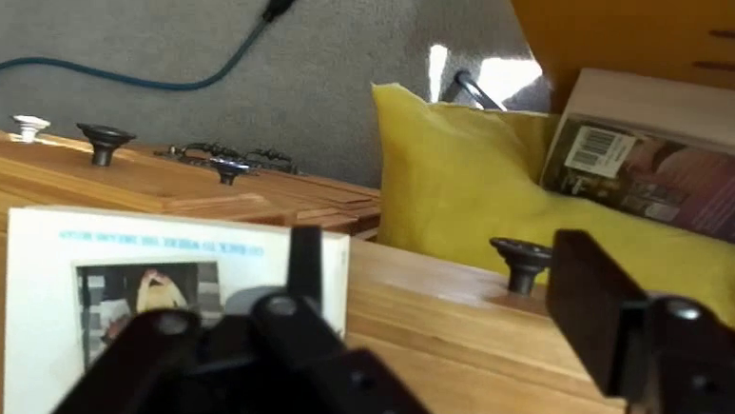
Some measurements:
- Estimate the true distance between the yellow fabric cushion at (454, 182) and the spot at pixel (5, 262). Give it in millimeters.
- ~286 millimetres
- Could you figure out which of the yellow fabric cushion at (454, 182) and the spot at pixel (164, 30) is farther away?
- The farther one is the spot at pixel (164, 30).
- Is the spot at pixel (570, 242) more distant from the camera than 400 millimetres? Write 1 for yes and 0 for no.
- 0
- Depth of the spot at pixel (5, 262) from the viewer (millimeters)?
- It's 240 millimetres away.
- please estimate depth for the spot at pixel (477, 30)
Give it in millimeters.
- About 924 millimetres from the camera.
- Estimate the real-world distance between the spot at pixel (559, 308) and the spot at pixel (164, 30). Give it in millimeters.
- It's about 996 millimetres.
